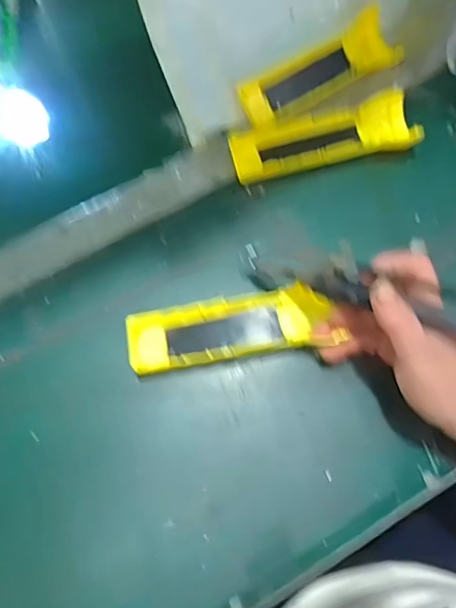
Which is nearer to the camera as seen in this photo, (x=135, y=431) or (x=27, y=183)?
(x=135, y=431)

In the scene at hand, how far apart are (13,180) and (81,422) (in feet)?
0.78

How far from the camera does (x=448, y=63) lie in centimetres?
47.7

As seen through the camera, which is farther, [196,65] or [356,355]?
[196,65]

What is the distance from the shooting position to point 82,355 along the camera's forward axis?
1.285 feet

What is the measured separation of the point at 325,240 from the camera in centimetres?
42.2

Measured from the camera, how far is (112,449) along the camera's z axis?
369 millimetres

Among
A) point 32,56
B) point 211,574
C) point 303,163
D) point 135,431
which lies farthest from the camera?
point 32,56

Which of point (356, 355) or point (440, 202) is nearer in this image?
point (356, 355)

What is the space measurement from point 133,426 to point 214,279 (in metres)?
0.13

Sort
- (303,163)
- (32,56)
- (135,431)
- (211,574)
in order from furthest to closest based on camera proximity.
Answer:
(32,56) → (303,163) → (135,431) → (211,574)

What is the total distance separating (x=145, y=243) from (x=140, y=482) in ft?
0.64

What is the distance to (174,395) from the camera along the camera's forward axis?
378mm

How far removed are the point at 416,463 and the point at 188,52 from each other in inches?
15.37

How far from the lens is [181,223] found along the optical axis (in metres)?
0.43

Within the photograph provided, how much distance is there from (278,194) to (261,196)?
16 millimetres

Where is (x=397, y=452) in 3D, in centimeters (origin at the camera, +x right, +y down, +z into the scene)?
(12.4, 10.9, 35.9)

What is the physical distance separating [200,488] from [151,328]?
0.411 feet

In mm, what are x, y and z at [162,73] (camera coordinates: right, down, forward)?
(-58, -207, 437)

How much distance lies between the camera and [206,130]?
0.46 meters

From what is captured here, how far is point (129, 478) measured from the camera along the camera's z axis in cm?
36.3

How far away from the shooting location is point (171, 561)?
34.2 centimetres

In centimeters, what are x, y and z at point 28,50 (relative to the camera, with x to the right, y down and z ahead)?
(-21.2, -26.9, 51.7)
